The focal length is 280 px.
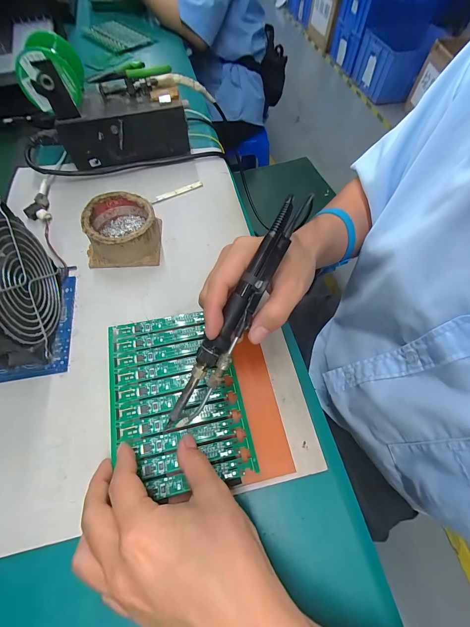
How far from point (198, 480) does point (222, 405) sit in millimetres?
74

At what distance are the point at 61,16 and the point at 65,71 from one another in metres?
0.563

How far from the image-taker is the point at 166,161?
0.443 metres

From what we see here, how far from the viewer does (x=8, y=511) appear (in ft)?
0.758

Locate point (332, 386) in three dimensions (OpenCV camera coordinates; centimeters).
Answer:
(13.4, 10.1, 38.7)

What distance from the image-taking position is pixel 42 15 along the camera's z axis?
548mm

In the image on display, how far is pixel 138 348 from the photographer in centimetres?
28.8

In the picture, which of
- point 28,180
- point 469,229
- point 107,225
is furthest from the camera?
point 28,180

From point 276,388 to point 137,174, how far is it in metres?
0.386

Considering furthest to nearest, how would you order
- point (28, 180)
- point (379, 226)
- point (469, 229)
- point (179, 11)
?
1. point (179, 11)
2. point (28, 180)
3. point (379, 226)
4. point (469, 229)

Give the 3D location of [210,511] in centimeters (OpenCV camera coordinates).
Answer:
(-1.5, 12.4, 17.7)

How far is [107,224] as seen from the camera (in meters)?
0.378

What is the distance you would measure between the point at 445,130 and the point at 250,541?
34.5 cm

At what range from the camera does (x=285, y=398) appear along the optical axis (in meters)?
0.280

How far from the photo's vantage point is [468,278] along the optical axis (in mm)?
214

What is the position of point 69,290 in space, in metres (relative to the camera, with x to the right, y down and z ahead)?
(-0.195, -0.027, 0.331)

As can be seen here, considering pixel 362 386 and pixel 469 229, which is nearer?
pixel 469 229

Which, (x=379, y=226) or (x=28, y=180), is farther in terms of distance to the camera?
(x=28, y=180)

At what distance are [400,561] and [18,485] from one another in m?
0.579

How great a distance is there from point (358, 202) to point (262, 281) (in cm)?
21.5

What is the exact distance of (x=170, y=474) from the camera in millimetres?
237

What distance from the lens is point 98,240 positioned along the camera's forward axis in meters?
0.318

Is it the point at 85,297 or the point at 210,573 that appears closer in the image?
the point at 210,573
